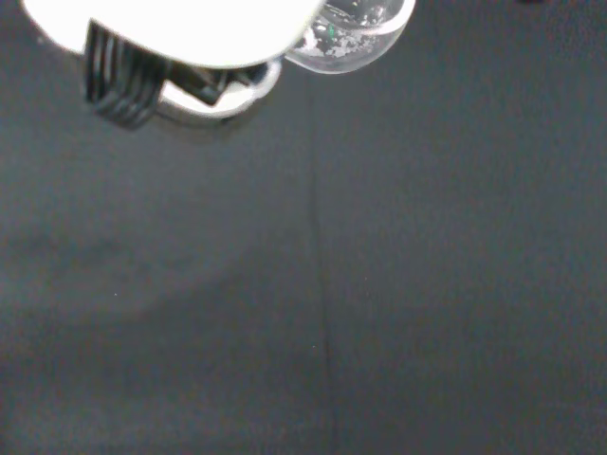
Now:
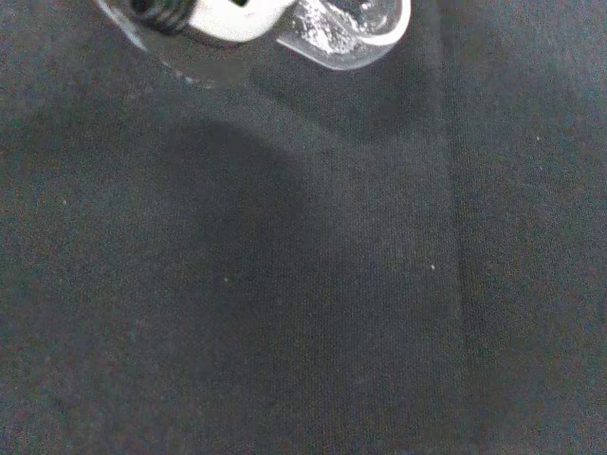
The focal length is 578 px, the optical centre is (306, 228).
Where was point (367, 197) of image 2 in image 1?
[290, 320]
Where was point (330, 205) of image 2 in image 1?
[273, 326]
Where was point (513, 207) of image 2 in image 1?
[358, 314]
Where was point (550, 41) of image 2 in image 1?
[378, 229]
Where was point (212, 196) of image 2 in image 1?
[223, 329]
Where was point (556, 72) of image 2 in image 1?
[381, 244]
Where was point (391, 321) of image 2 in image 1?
[302, 372]
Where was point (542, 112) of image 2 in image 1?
[373, 266]
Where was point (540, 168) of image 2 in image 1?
[372, 293]
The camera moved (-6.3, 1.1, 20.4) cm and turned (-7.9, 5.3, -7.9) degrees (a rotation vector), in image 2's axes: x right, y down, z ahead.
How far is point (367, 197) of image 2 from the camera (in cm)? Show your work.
Same point in image 1: (290, 320)
Lens distortion: small
With the camera's turn undone = (290, 320) rotated by (7.9, -5.3, 7.9) degrees = (230, 233)
Shift in x = 230 − 367 = -137 px
Pixels from centre = 230 − 306 = -76 px
Depth = (focal length × move right − pixels from centre × move ahead) ÷ shift = (578 × (-6.3) − (-76) × 20.4) ÷ (-137) = (-3641.4 − (-1550.4)) ÷ (-137) = -2091 ÷ (-137) = 15.3 cm
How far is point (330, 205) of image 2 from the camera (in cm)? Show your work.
Same point in image 1: (273, 326)
Lens distortion: small
With the camera's turn undone = (273, 326) rotated by (7.9, -5.3, 7.9) degrees = (212, 237)
Shift in x = 212 − 330 = -118 px
Pixels from centre = 212 − 306 = -94 px
Depth = (focal length × move right − pixels from centre × move ahead) ÷ shift = (578 × (-6.3) − (-94) × 20.4) ÷ (-118) = (-3641.4 − (-1917.6)) ÷ (-118) = -1723.8 ÷ (-118) = 14.6 cm
